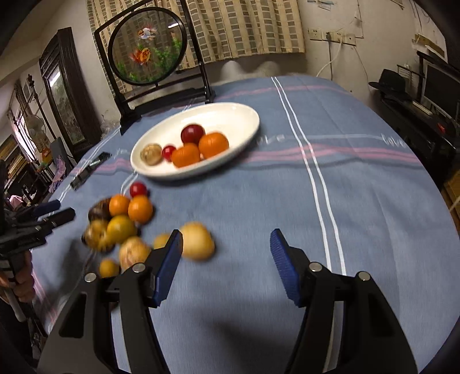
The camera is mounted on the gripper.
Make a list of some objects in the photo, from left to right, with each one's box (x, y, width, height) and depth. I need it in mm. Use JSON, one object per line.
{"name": "yellow fruit", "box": [82, 220, 33, 32], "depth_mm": 178}
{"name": "yellow fruit", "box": [99, 259, 21, 19], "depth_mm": 155}
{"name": "yellow fruit", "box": [107, 215, 30, 29], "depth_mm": 182}
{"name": "orange fruit", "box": [109, 194, 21, 23], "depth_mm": 218}
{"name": "yellow fruit", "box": [119, 236, 32, 35], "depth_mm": 156}
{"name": "orange fruit", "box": [128, 195, 26, 29], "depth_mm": 206}
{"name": "white oval plate", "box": [131, 103, 129, 77], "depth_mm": 333}
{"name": "yellow fruit", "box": [152, 233, 18, 16], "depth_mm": 163}
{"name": "orange fruit", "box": [171, 143, 30, 25], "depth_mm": 246}
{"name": "yellow fruit", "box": [180, 222, 35, 38], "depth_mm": 150}
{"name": "orange fruit", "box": [198, 132, 31, 27], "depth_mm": 247}

